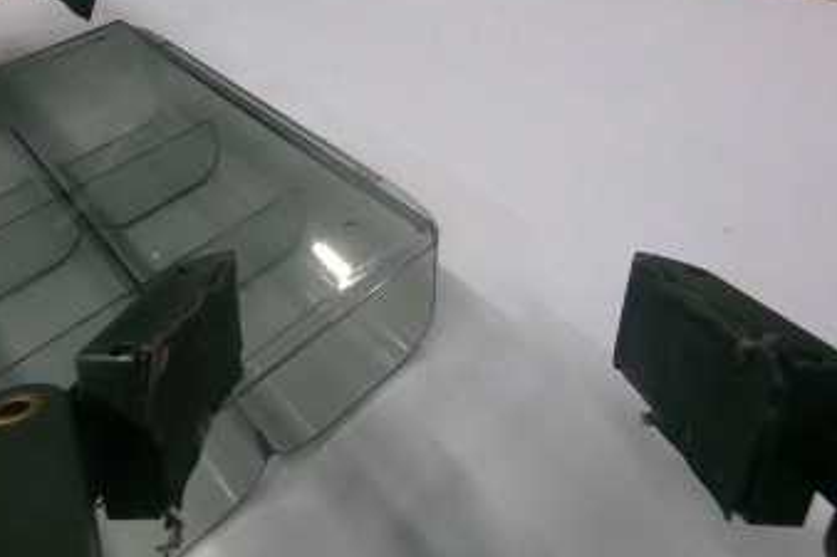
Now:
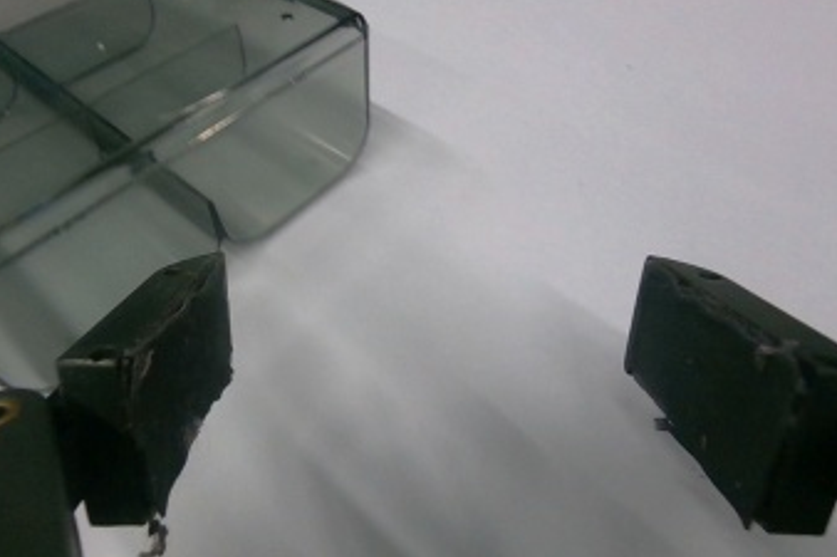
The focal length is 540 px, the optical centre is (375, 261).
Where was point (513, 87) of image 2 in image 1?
[589, 253]
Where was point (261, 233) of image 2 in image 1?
[314, 437]
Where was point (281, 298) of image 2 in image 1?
[330, 520]
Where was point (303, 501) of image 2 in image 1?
out of view
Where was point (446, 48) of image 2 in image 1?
[516, 198]
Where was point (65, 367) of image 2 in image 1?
on the gripper
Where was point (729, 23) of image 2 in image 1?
[834, 176]
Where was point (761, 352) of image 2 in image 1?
on the gripper
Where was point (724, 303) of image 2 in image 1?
on the gripper
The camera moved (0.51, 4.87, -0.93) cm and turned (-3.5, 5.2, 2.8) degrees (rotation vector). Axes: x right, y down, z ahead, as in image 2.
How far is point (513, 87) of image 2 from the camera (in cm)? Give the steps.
Match in image 1: (589, 253)
Lens distortion: small
Corrected for the turn = (589, 253) rotated by (3.5, -5.2, -2.8) degrees = (533, 212)
Shift in y = 212 − 87 = 125 px
Pixels from centre = 212 − 261 = -49 px
Depth = (focal length × move down − pixels from centre × move ahead) / shift = (540 × 4.87 − (-49) × (-0.93)) / 125 = (2629.8 − 45.57) / 125 = 2584.23 / 125 = 20.7 cm
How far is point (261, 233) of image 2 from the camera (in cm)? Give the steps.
Match in image 1: (314, 437)
Lens distortion: small
Corrected for the turn = (314, 437) rotated by (3.5, -5.2, -2.8) degrees = (273, 407)
Shift in y = 407 − 233 = 174 px
Pixels from centre = 407 − 261 = 146 px
Depth = (focal length × move down − pixels from centre × move ahead) / shift = (540 × 4.87 − 146 × (-0.93)) / 174 = (2629.8 − (-135.78)) / 174 = 2765.58 / 174 = 15.9 cm
